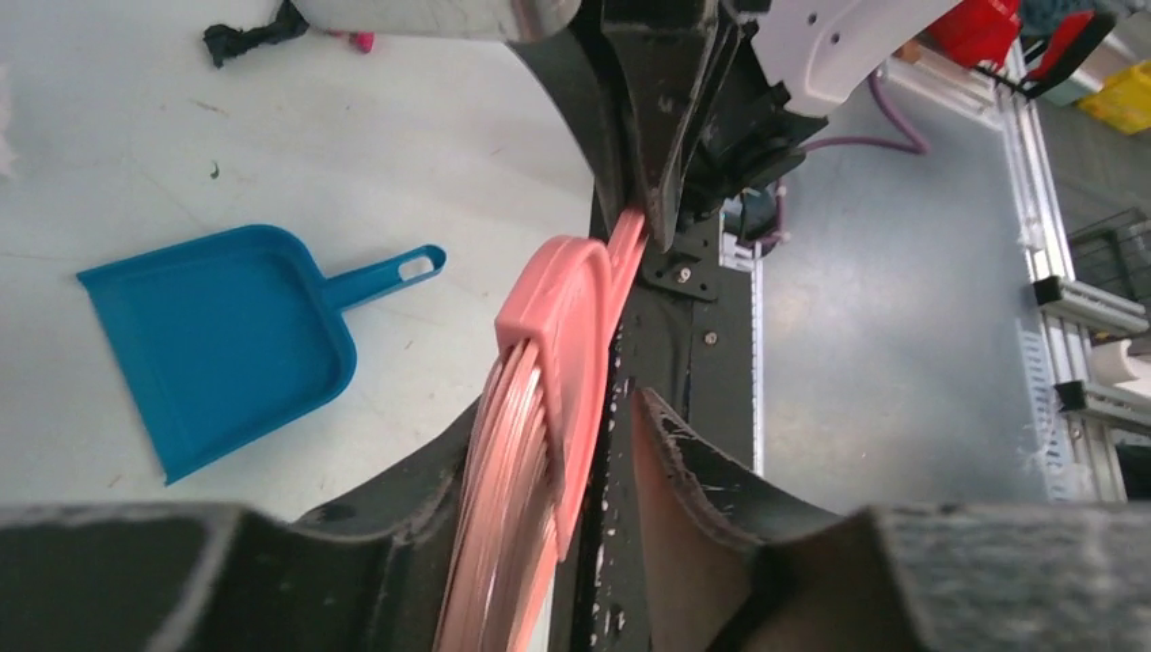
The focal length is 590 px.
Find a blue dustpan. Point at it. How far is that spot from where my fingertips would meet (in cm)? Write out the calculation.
Where the fingertips would meet: pixel (572, 397), depth ≈ 14.9 cm
Blue dustpan: pixel (217, 306), depth ≈ 33.5 cm
Forward = object depth - fingertip depth = 33.5 - 14.9 = 18.6 cm
Right of the fingertips ≈ -20.7 cm
Down from the fingertips ≈ -3.0 cm
Total distance = √(forward² + right² + down²) = √(18.6² + (-20.7)² + (-3.0)²) = 28.0 cm
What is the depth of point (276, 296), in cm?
34.9
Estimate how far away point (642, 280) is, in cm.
44.6
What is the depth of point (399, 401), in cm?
35.9
